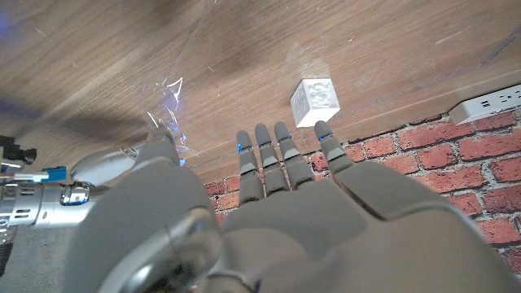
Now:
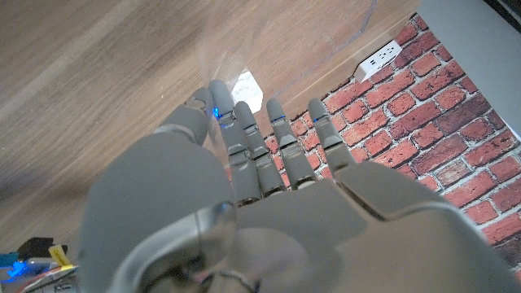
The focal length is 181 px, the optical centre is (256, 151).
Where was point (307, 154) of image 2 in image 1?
hidden
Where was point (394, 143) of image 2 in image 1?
[484, 216]
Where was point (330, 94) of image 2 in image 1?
[407, 126]
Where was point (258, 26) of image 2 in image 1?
[339, 42]
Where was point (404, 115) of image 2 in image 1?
[515, 186]
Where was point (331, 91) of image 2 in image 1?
[411, 124]
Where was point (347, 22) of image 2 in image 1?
[464, 50]
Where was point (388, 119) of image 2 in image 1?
[486, 182]
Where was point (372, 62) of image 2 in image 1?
[484, 103]
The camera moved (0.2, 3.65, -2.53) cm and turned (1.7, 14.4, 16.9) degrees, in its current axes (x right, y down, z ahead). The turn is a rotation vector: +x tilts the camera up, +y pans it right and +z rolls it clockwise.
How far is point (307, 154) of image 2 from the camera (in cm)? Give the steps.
In image 1: hidden, so can't triangulate
Estimated depth ≈ 72.8 cm
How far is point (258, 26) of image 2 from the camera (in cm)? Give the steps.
In image 1: (339, 42)
Lens distortion: small, but non-square pixels can throw off triangulation
Estimated depth ≈ 27.3 cm
